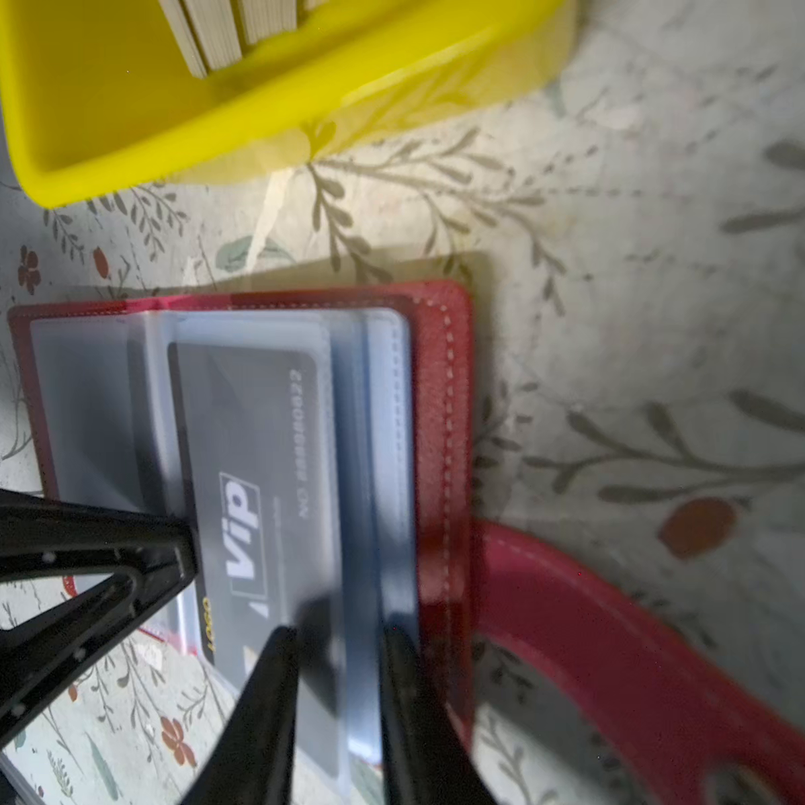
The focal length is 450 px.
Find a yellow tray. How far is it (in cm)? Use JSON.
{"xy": [68, 113], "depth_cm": 8.1}
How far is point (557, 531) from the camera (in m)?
0.079
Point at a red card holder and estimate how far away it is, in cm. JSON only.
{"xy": [435, 306], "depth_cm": 8.1}
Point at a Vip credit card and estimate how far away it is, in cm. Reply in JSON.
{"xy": [251, 396], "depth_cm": 9.5}
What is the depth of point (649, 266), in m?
0.066
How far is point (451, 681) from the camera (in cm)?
9.0
